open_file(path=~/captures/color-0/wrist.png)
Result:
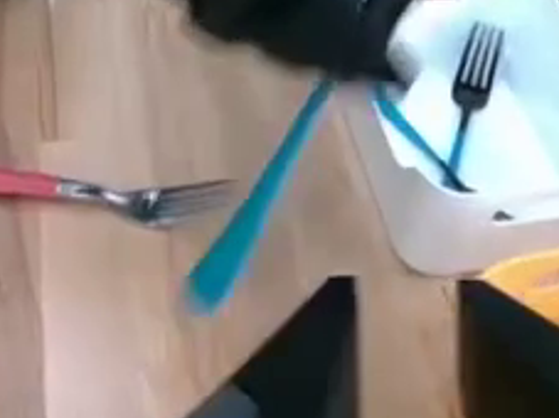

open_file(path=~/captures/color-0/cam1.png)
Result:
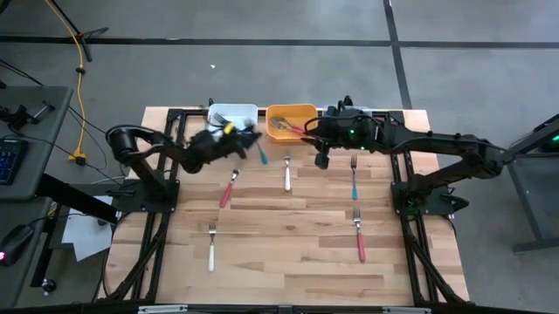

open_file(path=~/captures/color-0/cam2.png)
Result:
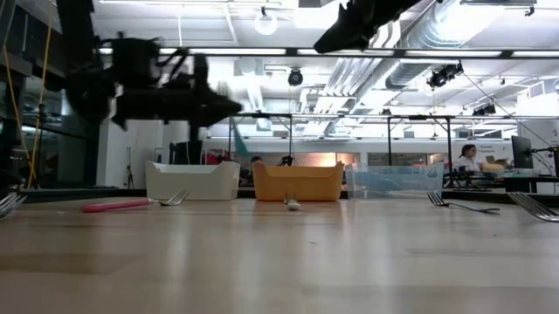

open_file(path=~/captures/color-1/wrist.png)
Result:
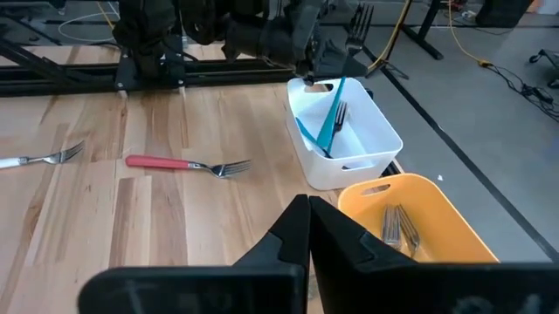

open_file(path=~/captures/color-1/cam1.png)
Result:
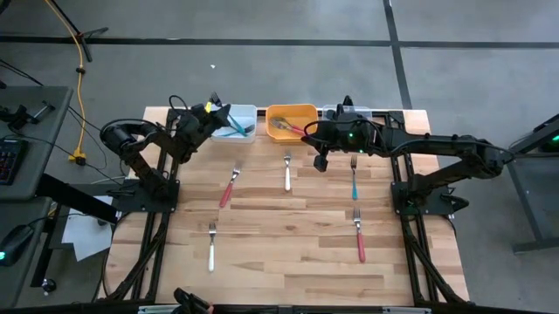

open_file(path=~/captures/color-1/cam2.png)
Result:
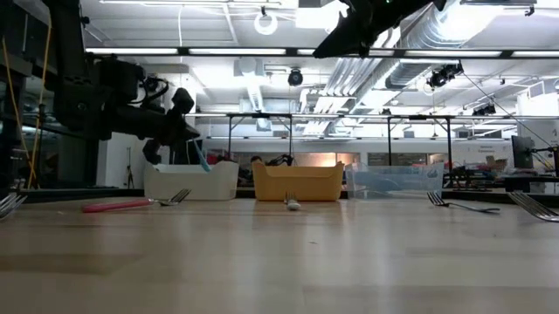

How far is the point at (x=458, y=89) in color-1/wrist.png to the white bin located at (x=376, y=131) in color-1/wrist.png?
around 2455 mm
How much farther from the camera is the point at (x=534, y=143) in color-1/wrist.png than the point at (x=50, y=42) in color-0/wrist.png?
1509 mm
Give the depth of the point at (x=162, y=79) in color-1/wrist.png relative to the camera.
around 546 mm
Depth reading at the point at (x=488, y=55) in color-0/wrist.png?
around 536 mm
